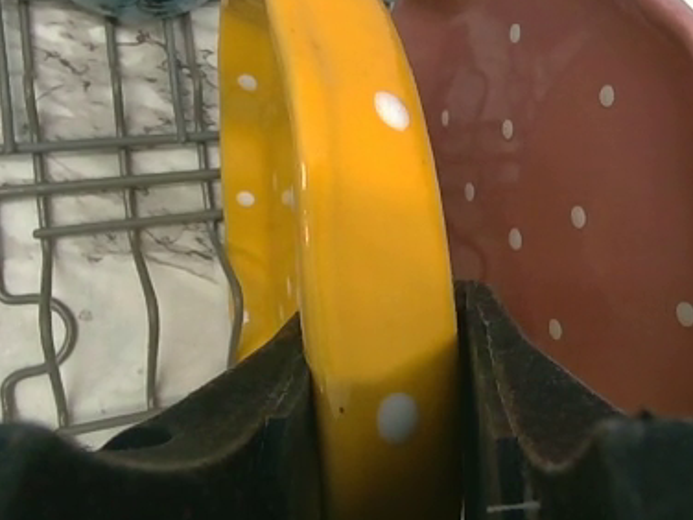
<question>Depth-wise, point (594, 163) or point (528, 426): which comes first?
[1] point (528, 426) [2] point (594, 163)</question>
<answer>[1]</answer>
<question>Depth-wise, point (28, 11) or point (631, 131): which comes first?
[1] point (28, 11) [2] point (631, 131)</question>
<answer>[2]</answer>
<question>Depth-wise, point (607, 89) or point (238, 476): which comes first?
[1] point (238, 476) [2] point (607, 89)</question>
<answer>[1]</answer>
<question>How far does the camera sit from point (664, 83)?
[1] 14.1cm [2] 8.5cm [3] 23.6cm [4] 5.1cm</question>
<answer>[1]</answer>
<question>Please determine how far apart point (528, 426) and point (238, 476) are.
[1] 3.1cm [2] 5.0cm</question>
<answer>[1]</answer>
